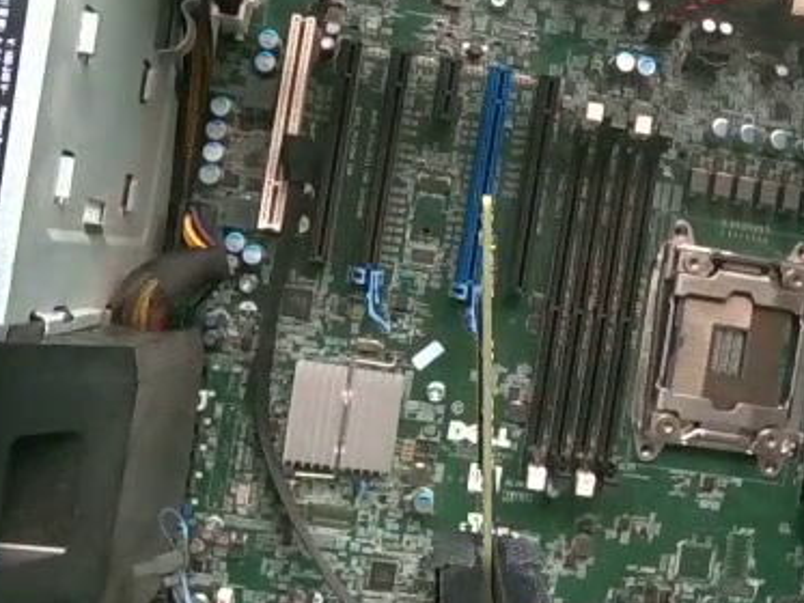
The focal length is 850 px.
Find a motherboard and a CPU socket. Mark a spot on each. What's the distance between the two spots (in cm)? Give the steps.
Motherboard: at (682, 160), depth ~ 36.3 cm
CPU socket: at (731, 317), depth ~ 36.2 cm
Difference in the image plane ~ 7.1 cm
Depth difference = 36.3 - 36.2 = 0.1 cm
Straight-line distance = sqrt(difference in the image plane**2 + depth difference**2) = sqrt(7.1**2 + 0.1**2) = 7.1 cm
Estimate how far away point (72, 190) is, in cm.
22.9
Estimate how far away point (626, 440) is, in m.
0.361
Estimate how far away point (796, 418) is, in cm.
36.6
